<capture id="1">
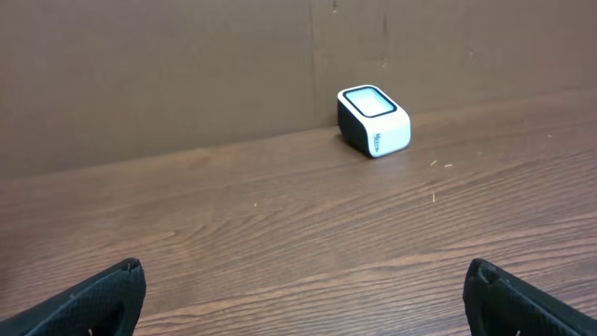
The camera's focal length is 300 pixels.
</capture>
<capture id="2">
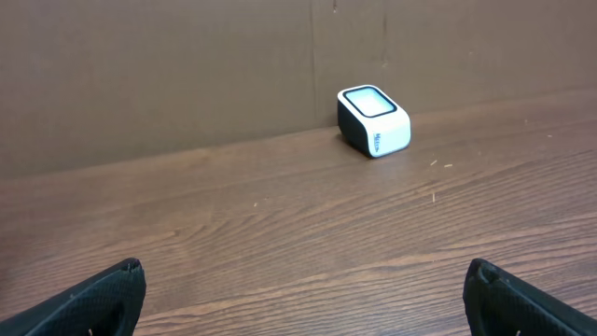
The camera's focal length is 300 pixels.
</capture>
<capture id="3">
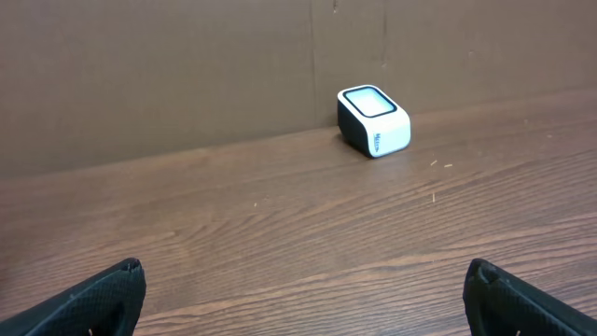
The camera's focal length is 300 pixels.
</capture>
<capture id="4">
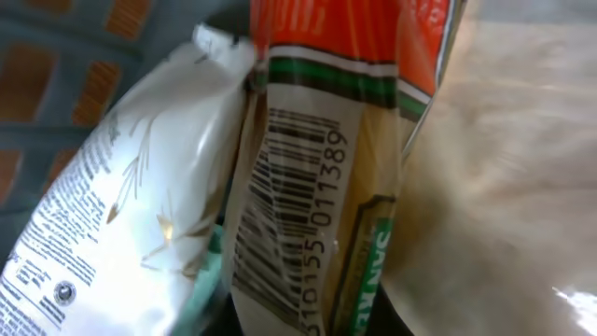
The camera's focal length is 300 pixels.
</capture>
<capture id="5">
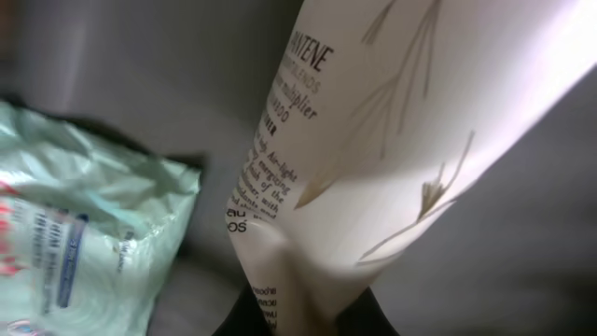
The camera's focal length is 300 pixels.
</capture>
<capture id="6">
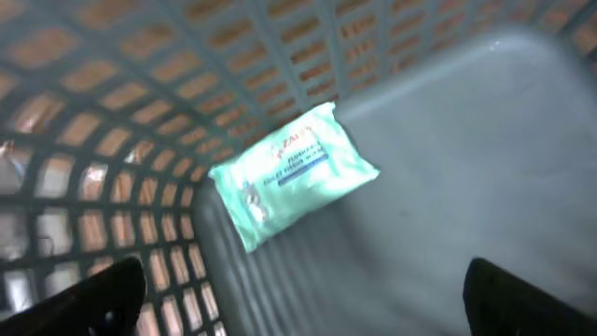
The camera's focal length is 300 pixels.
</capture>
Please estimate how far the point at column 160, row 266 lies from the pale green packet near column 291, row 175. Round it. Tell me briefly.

Estimated: 5 inches.

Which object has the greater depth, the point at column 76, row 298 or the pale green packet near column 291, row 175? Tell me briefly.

The pale green packet near column 291, row 175, it's more distant.

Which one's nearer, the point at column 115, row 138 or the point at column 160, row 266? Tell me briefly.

It's the point at column 115, row 138.

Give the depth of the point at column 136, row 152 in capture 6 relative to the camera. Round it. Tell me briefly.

8 inches, roughly.

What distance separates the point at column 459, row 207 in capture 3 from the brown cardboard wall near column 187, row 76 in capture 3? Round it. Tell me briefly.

Looks like 20 inches.

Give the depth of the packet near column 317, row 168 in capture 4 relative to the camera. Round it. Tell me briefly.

3 inches.

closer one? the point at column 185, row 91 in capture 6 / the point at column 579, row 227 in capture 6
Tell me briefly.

The nearer one is the point at column 185, row 91 in capture 6.

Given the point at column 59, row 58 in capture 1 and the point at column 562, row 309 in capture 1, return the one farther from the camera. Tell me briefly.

The point at column 59, row 58 in capture 1 is the farther one.

